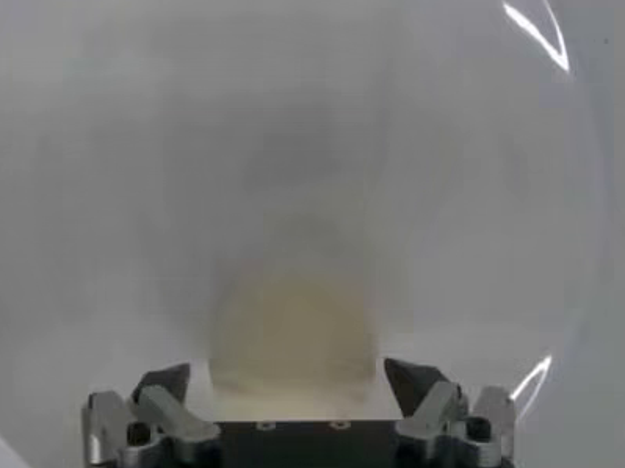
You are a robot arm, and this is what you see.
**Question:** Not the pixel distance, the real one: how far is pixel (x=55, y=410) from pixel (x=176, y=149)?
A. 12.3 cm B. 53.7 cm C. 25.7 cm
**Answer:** A

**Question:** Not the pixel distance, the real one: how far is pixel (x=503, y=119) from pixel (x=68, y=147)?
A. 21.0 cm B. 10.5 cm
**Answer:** A

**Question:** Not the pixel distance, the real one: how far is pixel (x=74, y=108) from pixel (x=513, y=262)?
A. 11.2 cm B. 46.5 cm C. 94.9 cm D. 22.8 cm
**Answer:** D

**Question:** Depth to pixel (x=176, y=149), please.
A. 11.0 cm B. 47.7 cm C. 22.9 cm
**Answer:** C

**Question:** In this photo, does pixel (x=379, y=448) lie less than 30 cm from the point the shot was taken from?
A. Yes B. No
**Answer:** A

